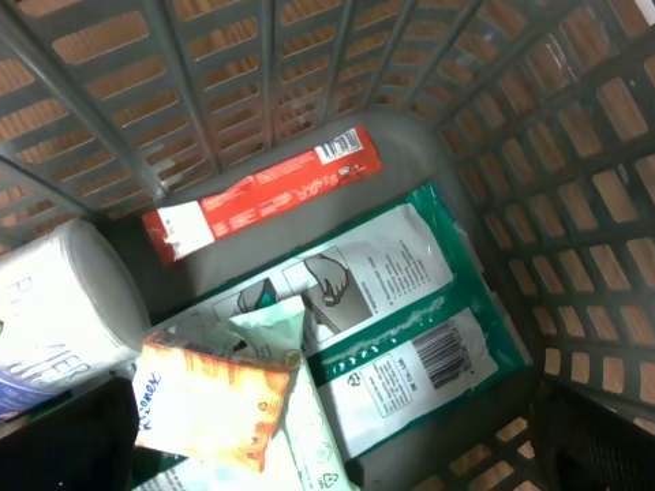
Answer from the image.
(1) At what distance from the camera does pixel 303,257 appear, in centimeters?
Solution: 28.4 cm
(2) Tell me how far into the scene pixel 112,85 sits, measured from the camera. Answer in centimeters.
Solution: 15.0 cm
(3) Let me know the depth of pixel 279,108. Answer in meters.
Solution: 0.234 m
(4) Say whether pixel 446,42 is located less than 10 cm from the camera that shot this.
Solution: no
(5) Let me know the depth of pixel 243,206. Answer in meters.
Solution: 0.281 m
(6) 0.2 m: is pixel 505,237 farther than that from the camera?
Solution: yes
